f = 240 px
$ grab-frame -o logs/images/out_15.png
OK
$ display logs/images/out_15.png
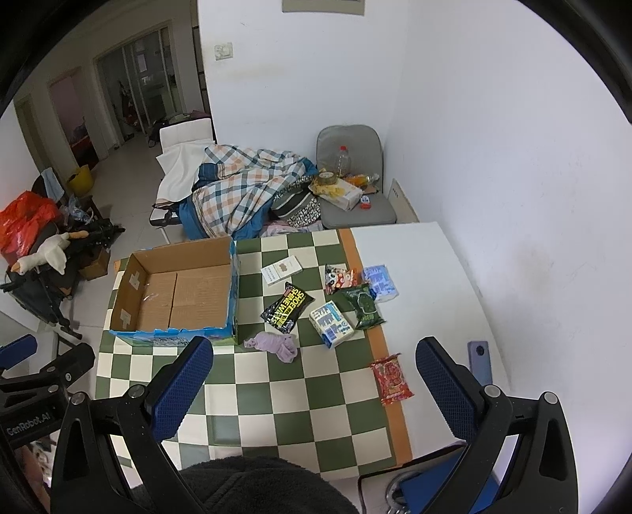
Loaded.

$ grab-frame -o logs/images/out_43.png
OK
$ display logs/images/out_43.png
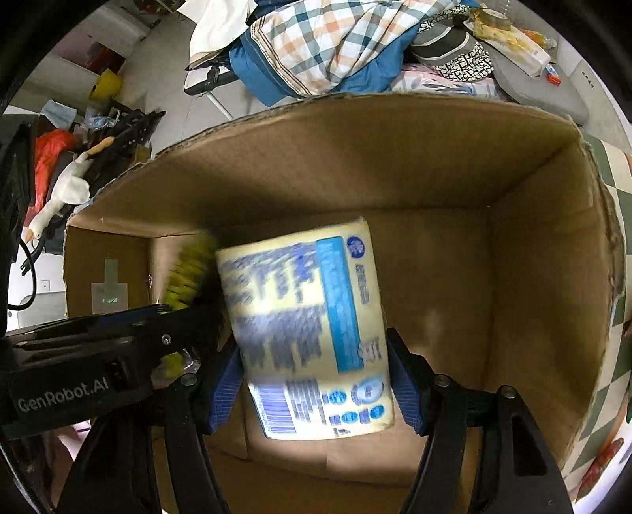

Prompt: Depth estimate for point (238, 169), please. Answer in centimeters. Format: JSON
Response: {"result_cm": 9.9}

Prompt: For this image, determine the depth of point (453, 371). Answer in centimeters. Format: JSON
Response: {"result_cm": 13.9}

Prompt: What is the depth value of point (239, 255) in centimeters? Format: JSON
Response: {"result_cm": 10.4}

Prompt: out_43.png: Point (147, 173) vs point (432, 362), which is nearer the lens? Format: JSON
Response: {"result": "point (147, 173)"}

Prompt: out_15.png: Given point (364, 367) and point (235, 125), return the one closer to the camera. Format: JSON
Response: {"result": "point (364, 367)"}

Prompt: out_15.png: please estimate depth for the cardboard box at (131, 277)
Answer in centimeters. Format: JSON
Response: {"result_cm": 54.8}

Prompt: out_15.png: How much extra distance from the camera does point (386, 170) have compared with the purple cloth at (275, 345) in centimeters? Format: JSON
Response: {"result_cm": 80.8}

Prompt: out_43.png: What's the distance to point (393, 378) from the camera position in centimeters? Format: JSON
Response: {"result_cm": 9.9}

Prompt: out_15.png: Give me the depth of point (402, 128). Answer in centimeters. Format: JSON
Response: {"result_cm": 100.8}

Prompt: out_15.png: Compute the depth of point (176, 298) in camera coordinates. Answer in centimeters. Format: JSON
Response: {"result_cm": 59.5}

